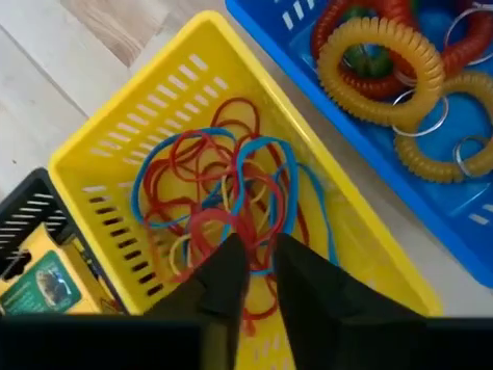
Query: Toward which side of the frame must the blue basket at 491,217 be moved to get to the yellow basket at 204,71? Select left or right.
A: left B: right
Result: A
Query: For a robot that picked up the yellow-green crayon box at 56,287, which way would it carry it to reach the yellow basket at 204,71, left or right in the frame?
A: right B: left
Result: A
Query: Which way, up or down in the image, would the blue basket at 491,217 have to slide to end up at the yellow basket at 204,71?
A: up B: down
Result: A
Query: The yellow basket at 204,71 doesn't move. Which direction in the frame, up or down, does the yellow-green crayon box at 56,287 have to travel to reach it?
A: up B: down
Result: A
